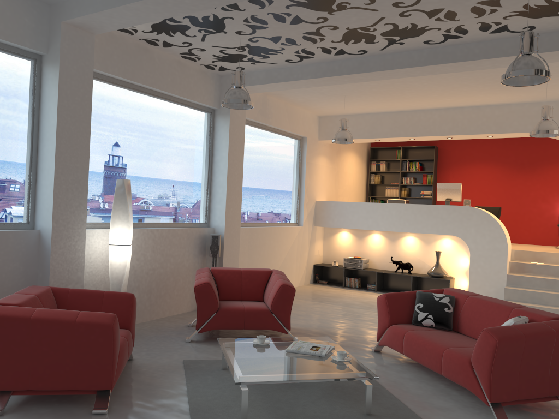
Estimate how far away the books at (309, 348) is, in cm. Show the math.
Edge pixels: (289, 345), (329, 351)
True span ≈ 36.1 cm
Apparent span = sqrt((329 - 289)^2 + (351 - 345)^2) = 40 px
Focal length ≈ 480 px
Depth = focal length * true span / apparent span = 480 * 36.1 / 40 = 433.2 cm
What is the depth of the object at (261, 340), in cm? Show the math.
Edge pixels: (253, 341), (269, 342)
True span ≈ 15.2 cm
Apparent span = sqrt((269 - 253)^2 + (342 - 341)^2) = 16 px
Depth = focal length * true span / apparent span = 480 * 15.2 / 16 = 456.0 cm
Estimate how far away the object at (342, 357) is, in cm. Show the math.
Edge pixels: (331, 358), (351, 358)
True span ≈ 16.2 cm
Apparent span = 351 - 331 = 20 px
Depth = focal length * true span / apparent span = 480 * 16.2 / 20 = 388.8 cm
